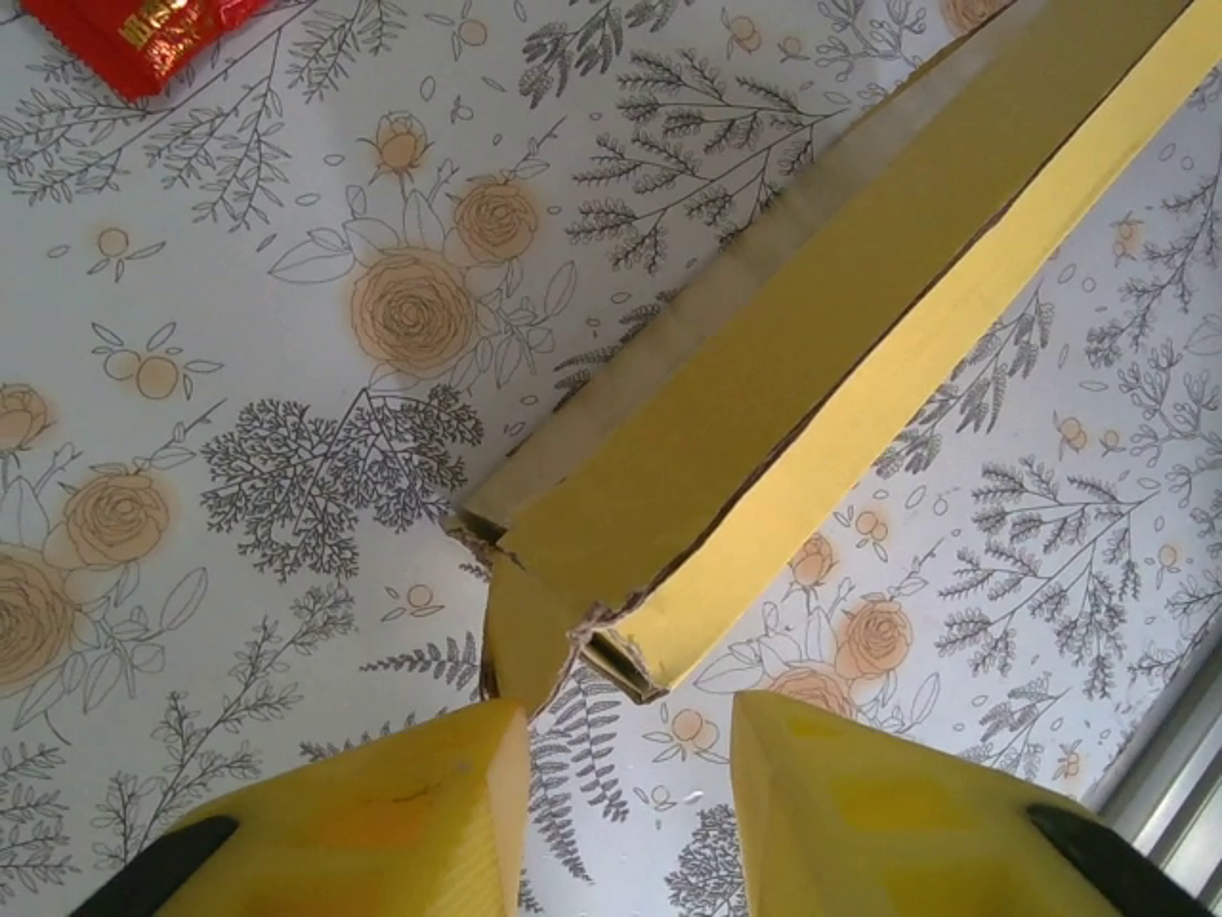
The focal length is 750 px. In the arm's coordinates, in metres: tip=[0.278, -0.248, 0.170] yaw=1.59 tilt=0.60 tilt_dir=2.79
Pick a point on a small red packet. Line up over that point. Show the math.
Small red packet: at (146, 33)
Spot straight below the gripper: (594, 694)
Offset right in the picture ~ -0.109 m
Offset up in the picture ~ 0.173 m
Picture right, in the arm's axes = (cos(yaw), sin(yaw)) = (cos(1.59), sin(1.59)) = (-0.019, 1.000)
Picture up, in the arm's axes = (-sin(yaw), cos(yaw)) = (-1.000, -0.019)
Move = offset right * picture right + offset up * picture up = -0.109 * (-0.019, 1.000) + 0.173 * (-1.000, -0.019) = (-0.171, -0.112) m
New position = tip + move = (0.278, -0.248) + (-0.171, -0.112) = (0.107, -0.360) m
Distance to move = sqrt((-0.171)**2 + (-0.112)**2) = 0.204 m
Lined up already (within 0.02 m)? 0.204 >= 0.02, so no
